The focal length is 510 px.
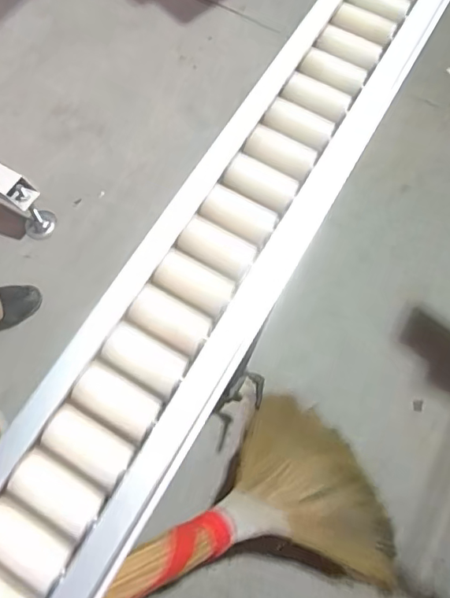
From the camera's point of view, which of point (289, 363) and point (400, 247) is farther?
point (400, 247)

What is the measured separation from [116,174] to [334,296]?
63.8cm

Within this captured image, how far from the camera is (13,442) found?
0.557ft

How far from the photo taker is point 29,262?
4.042ft

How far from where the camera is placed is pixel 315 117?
225 millimetres

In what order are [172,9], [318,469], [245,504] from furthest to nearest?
[172,9] > [318,469] > [245,504]

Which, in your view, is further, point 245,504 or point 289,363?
point 289,363

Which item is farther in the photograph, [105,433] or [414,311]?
[414,311]

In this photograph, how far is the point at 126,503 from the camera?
172 mm

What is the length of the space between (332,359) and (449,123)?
0.787m

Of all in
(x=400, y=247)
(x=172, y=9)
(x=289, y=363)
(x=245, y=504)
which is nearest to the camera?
(x=245, y=504)

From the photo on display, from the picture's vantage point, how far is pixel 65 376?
18.1cm

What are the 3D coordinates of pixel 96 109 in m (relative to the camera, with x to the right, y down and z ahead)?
(-0.358, -0.528, 1.361)

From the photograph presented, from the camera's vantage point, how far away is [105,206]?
4.164 feet

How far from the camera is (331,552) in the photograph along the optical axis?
925mm

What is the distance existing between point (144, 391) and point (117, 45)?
5.156ft

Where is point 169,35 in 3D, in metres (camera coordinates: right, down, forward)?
(-0.170, -0.811, 1.493)

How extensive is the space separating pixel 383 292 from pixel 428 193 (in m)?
0.300

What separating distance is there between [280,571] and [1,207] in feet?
3.450

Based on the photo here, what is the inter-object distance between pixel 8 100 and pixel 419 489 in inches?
55.66

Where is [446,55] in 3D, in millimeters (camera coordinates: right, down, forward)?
(636, -703, 1438)

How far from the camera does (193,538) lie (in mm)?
683

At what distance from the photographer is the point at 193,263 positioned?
20.1cm
